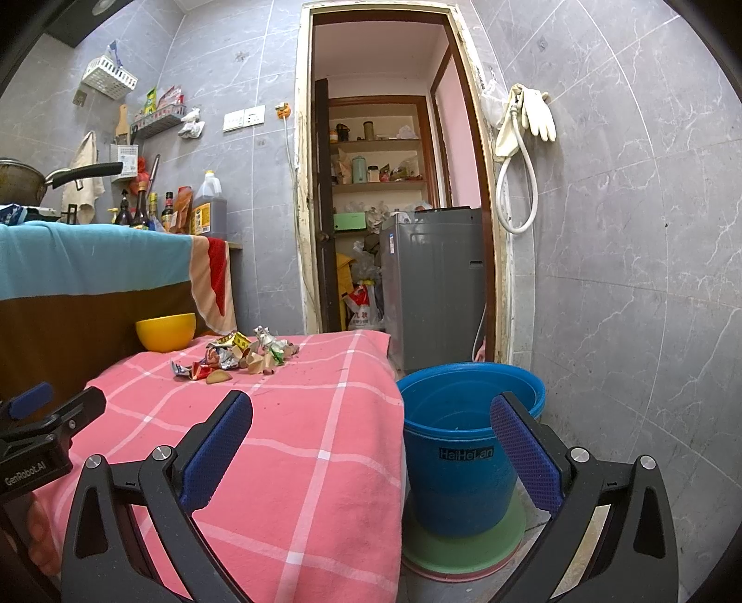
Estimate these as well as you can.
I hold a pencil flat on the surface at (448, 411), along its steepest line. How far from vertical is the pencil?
12°
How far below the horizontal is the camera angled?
13°
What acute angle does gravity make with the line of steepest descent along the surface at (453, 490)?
3°
